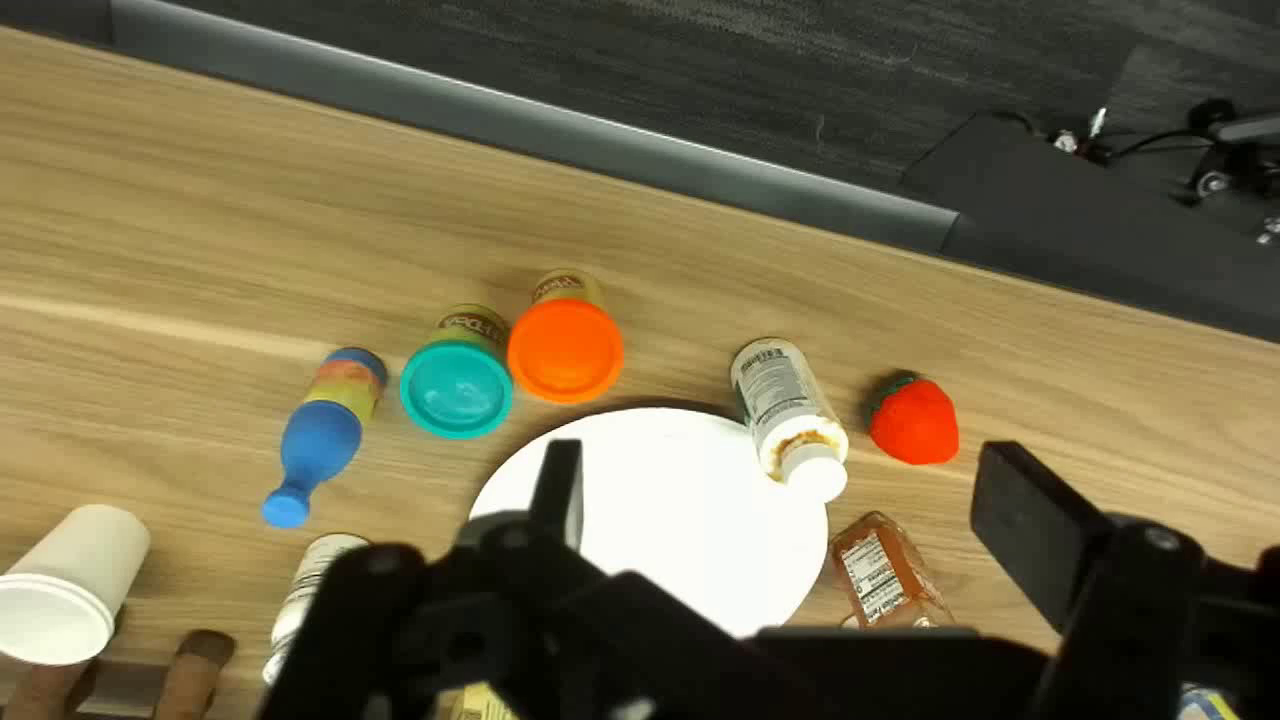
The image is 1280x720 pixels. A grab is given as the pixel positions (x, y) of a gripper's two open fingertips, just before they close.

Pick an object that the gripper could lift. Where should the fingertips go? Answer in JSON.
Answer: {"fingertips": [[734, 458], [859, 409]]}

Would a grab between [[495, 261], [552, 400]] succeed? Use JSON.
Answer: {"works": true}

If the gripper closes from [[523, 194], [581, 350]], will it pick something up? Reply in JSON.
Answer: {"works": false, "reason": "finger_hits_object"}

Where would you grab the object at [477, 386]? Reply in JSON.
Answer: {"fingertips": [[479, 290], [532, 400]]}

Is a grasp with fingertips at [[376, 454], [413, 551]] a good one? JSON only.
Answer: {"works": false, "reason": "misses"}

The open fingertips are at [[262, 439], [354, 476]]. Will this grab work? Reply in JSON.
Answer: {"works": true}

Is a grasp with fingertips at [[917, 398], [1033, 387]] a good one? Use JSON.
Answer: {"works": false, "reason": "finger_hits_object"}

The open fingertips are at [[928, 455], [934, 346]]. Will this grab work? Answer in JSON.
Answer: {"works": true}

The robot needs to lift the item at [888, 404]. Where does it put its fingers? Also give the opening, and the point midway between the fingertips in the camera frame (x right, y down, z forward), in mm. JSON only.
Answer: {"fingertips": [[851, 439], [959, 377]], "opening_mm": 67, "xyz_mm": [145, 25, 409]}

